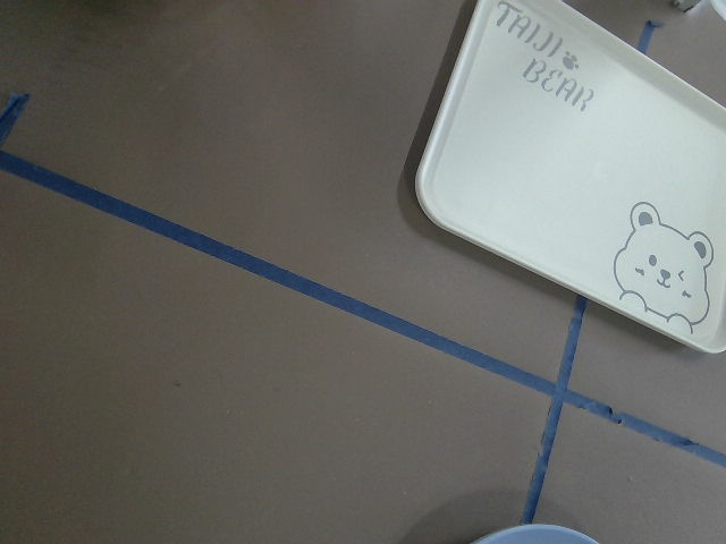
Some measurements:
front-most of the point at (x=64, y=302), the point at (x=505, y=319): point at (x=64, y=302)
distance camera to the point at (x=533, y=211) (inches): 16
the point at (x=657, y=57)–the point at (x=64, y=302) distance (inches): 20
